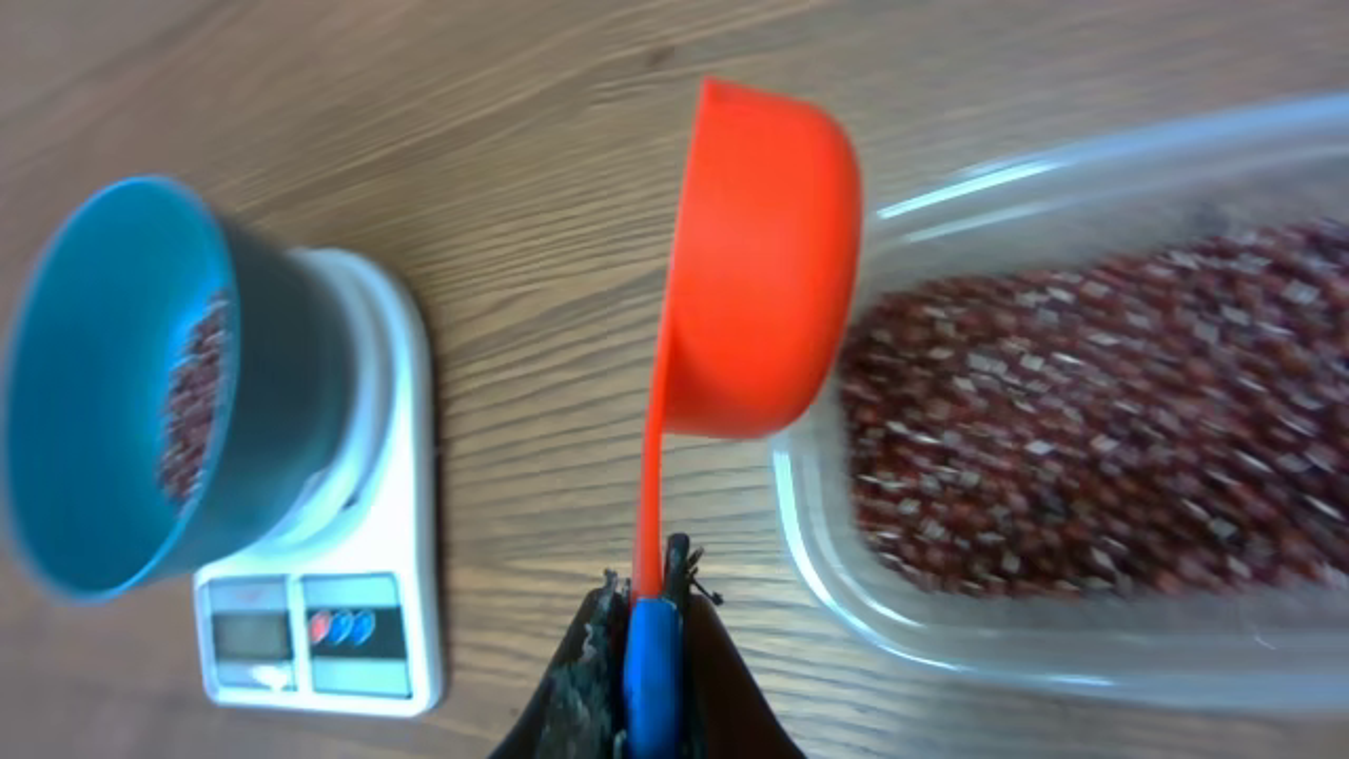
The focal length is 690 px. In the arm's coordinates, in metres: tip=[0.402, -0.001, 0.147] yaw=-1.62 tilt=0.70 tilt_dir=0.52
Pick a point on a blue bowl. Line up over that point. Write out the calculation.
Blue bowl: at (148, 254)
Where the gripper would land: (807, 560)
Offset right in the image ≈ -0.308 m
Offset up in the image ≈ 0.121 m
Image right, in the arm's axes = (cos(yaw), sin(yaw)) = (cos(-1.62), sin(-1.62)) = (-0.049, -0.999)
Image up, in the arm's axes = (-sin(yaw), cos(yaw)) = (0.999, -0.049)
Move = offset right × image right + offset up × image up = -0.308 × (-0.049, -0.999) + 0.121 × (0.999, -0.049) = (0.136, 0.302) m
Target = tip + move = (0.402, -0.001) + (0.136, 0.302) = (0.538, 0.301) m
Length of the move = √(0.136² + 0.302²) = 0.331 m
Lined up to begin with (within 0.02 m)? 0.331 ≥ 0.02, so no
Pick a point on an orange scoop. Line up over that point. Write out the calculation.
Orange scoop: at (761, 275)
Where the gripper would land: (807, 560)
Offset right in the image ≈ 0.011 m (measured parallel to the ground, though from here the point appears left of the landing spot)
Offset up in the image ≈ 0.052 m
Image right, in the arm's axes = (cos(yaw), sin(yaw)) = (cos(-1.62), sin(-1.62)) = (-0.049, -0.999)
Image up, in the arm's axes = (-sin(yaw), cos(yaw)) = (0.999, -0.049)
Move = offset right × image right + offset up × image up = 0.011 × (-0.049, -0.999) + 0.052 × (0.999, -0.049) = (0.051, -0.014) m
Target = tip + move = (0.402, -0.001) + (0.051, -0.014) = (0.453, -0.015) m
Length of the move = √(0.051² + (-0.014)²) = 0.053 m
Lined up to begin with (within 0.02 m)? 0.053 ≥ 0.02, so no
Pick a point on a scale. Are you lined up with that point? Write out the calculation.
Scale: at (317, 604)
Where the gripper would land: (807, 560)
Offset right in the image ≈ -0.246 m
Offset up in the image ≈ -0.041 m
Image right, in the arm's axes = (cos(yaw), sin(yaw)) = (cos(-1.62), sin(-1.62)) = (-0.049, -0.999)
Image up, in the arm's axes = (-sin(yaw), cos(yaw)) = (0.999, -0.049)
Move = offset right × image right + offset up × image up = -0.246 × (-0.049, -0.999) + (-0.041) × (0.999, -0.049) = (-0.029, 0.248) m
Target = tip + move = (0.402, -0.001) + (-0.029, 0.248) = (0.373, 0.247) m
Length of the move = √((-0.029)² + 0.248²) = 0.250 m
Lined up (within 0.02 m)? 0.250 ≥ 0.02, so no
